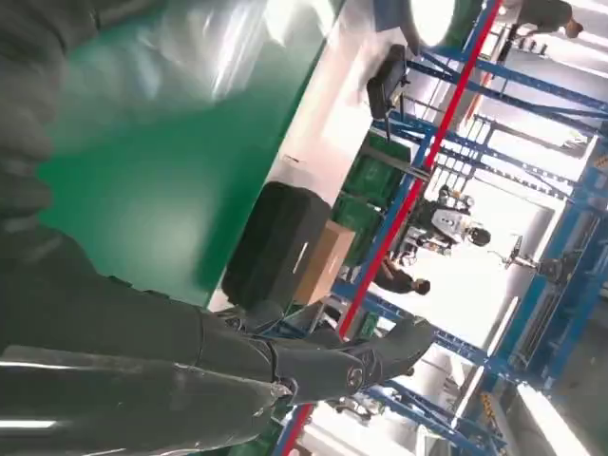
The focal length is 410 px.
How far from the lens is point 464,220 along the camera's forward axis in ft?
12.146

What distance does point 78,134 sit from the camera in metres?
0.359

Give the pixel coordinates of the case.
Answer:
[274,242]

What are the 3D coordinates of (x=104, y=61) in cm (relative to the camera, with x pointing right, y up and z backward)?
(-16.5, 13.9, -35.4)

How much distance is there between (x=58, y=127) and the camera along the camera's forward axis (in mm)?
341

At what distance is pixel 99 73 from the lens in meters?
0.353

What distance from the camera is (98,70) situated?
0.353m

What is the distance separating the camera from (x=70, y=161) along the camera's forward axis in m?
0.364

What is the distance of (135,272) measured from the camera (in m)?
0.507

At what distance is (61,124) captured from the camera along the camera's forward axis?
342 millimetres
